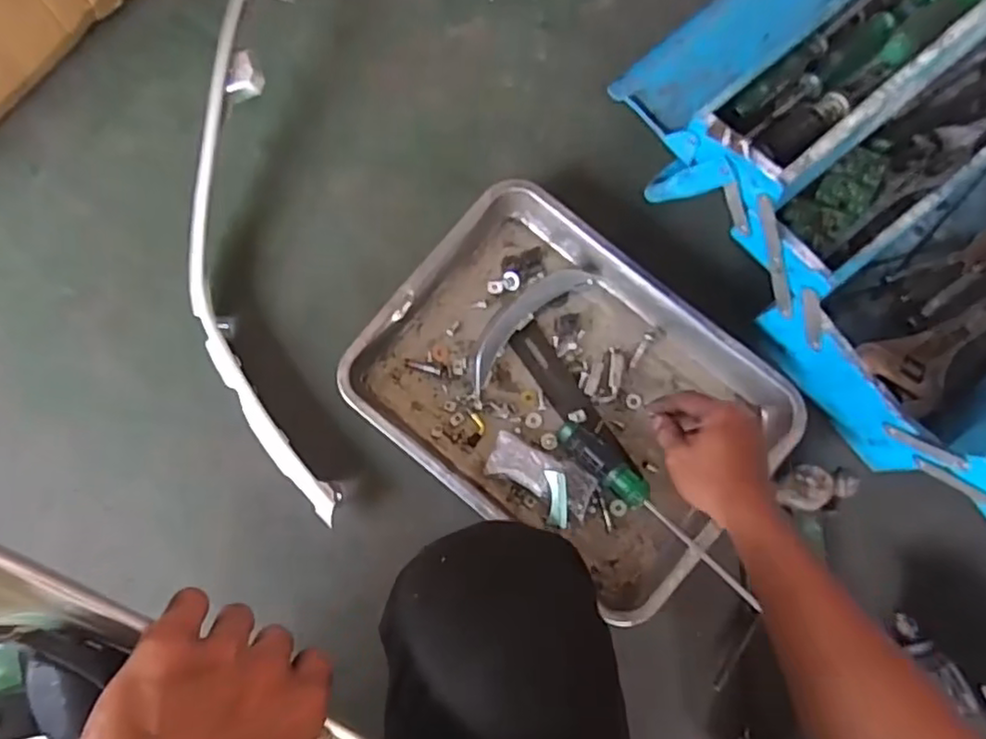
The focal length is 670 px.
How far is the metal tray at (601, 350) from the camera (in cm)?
67.6
